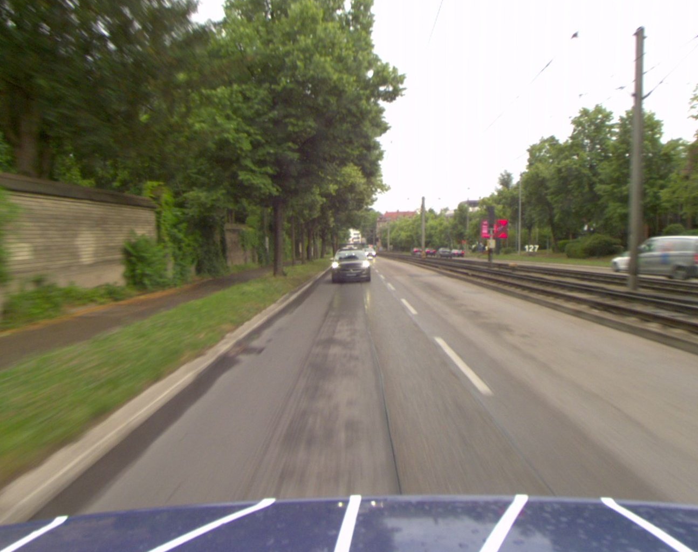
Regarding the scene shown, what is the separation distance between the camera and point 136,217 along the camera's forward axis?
550 inches

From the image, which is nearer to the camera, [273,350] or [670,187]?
[273,350]

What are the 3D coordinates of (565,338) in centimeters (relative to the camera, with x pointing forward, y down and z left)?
(874, 110, -384)

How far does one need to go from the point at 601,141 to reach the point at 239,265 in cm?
4199

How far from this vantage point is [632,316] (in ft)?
37.1

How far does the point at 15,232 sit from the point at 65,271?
233 centimetres

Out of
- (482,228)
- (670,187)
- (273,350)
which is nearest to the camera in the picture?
(273,350)

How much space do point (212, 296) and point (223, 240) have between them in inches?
379

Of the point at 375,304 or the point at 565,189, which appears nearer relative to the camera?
the point at 375,304

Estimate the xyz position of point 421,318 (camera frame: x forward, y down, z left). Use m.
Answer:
(11.53, 0.97, -1.69)

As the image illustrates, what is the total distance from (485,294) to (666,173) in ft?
110

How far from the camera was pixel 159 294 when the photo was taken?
14550 millimetres

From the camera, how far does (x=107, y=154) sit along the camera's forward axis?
390 inches

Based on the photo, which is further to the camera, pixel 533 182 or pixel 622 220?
pixel 533 182

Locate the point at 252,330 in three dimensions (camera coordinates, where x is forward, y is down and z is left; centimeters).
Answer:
(945, 102, 185)

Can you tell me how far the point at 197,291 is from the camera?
16.1 meters

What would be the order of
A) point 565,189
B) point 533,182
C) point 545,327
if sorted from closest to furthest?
point 545,327, point 565,189, point 533,182

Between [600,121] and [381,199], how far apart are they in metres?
28.1

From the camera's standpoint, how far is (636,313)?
11.6 meters

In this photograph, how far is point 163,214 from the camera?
15.5m

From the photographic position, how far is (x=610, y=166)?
43982 millimetres

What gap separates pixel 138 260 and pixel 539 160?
55652 millimetres

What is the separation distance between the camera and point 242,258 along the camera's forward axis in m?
28.5
